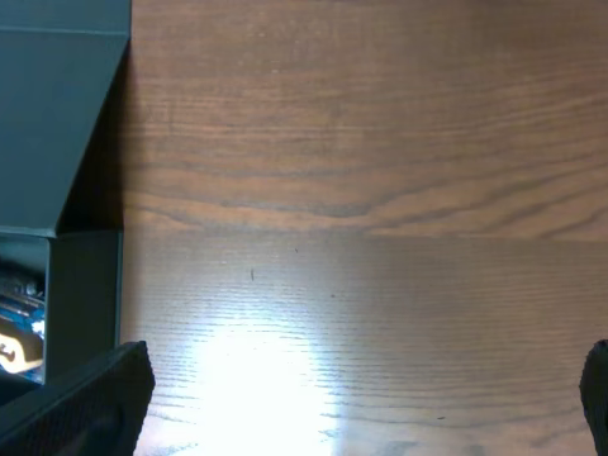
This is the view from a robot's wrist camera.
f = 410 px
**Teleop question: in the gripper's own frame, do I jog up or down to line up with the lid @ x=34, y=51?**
Up

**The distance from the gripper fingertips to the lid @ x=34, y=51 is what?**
Around 40.5 cm

